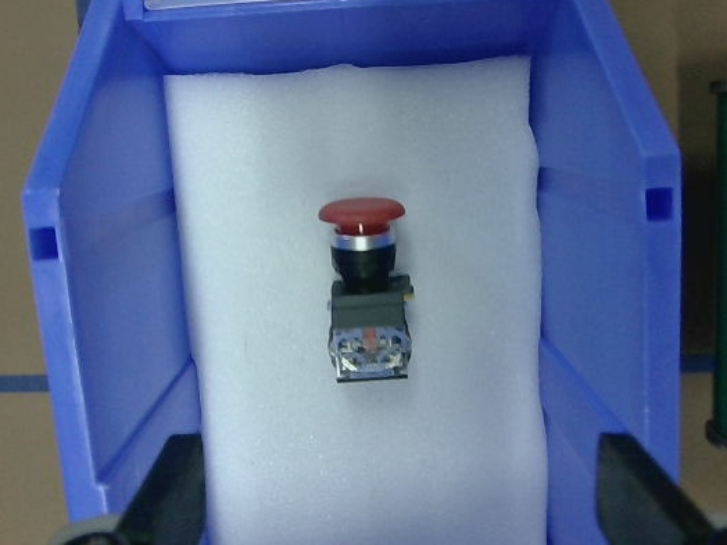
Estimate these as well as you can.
Operator: After going 22cm forward, am I still short of the red-capped button? Answer yes or no.
Robot: no
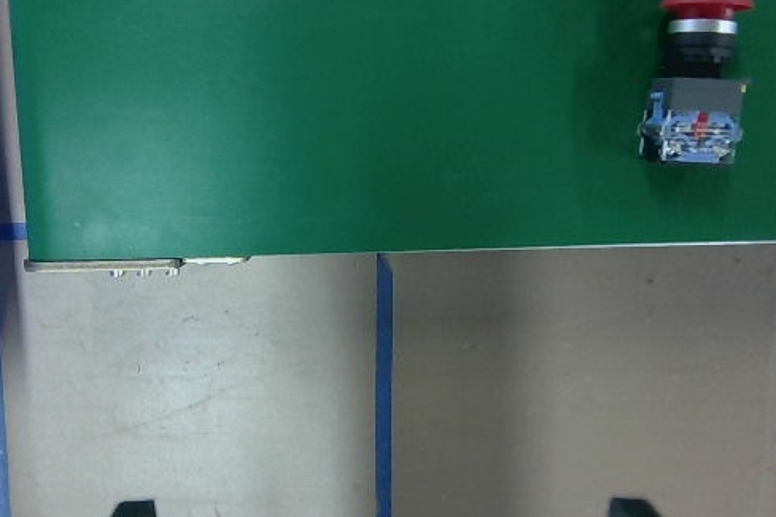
Operator: After going 10cm forward, am I still short of the red cap? Answer yes or no.
Robot: yes
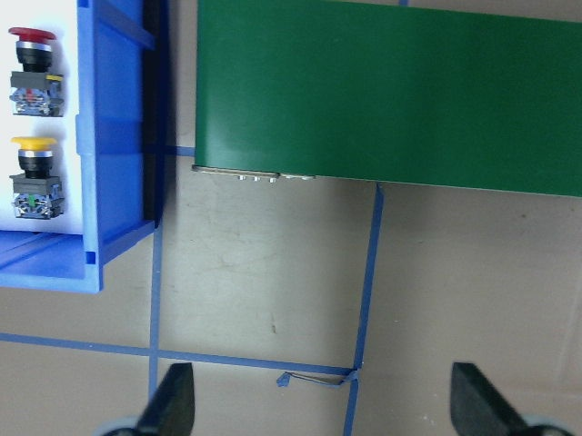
Operator: After going 50cm forward, am I still short of the yellow-capped button? Answer yes or no.
Robot: no
